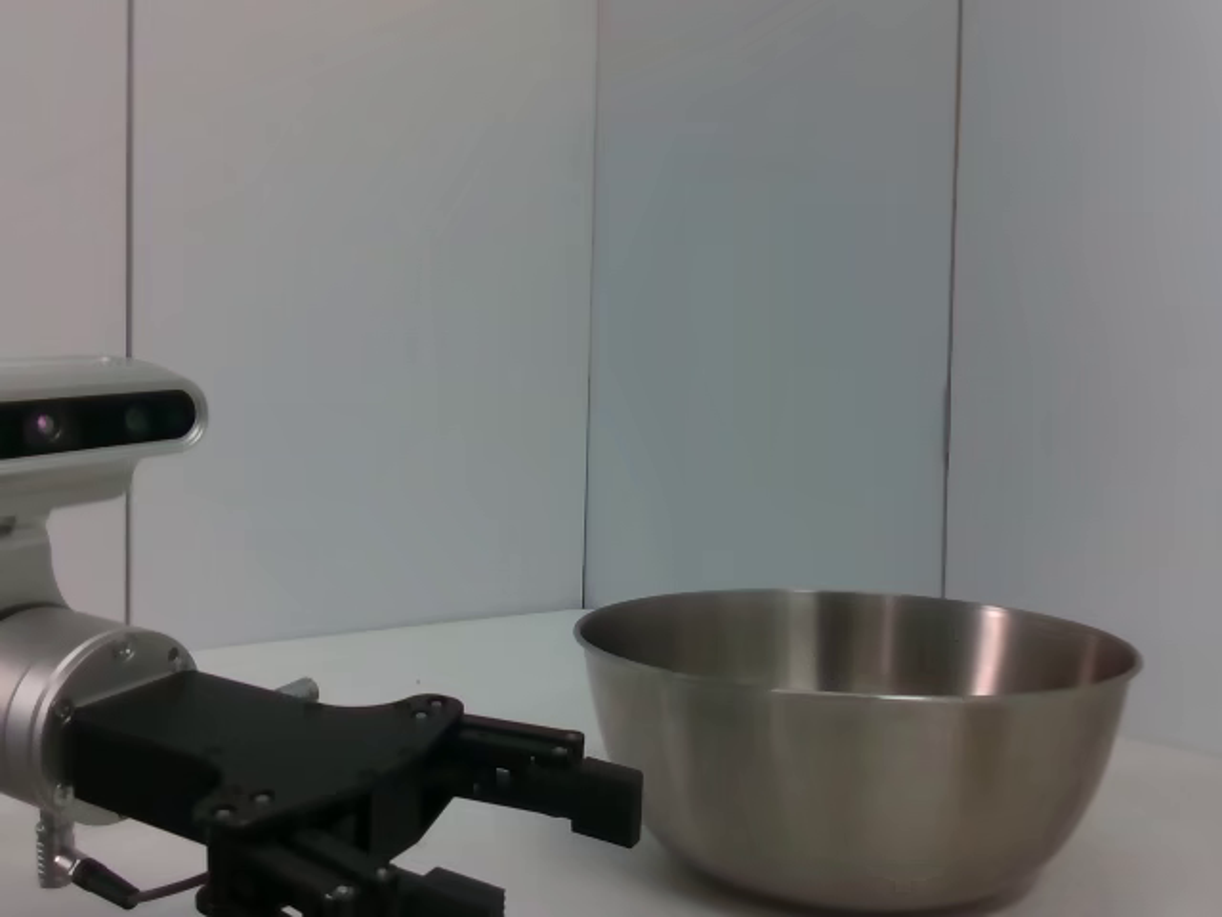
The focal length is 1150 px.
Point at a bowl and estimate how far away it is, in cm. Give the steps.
Position in the image: (860, 747)
Edge pixels: (604, 739), (1105, 764)
Apparent size = √((1105 - 604)² + (764 - 739)²) = 502 px
Physical size ≈ 18.0 cm
Distance = focal length · physical size / apparent size = 1150 · 18.0 / 502 = 41.2 cm
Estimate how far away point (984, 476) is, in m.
0.75
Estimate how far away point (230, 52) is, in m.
0.84
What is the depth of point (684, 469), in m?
0.98
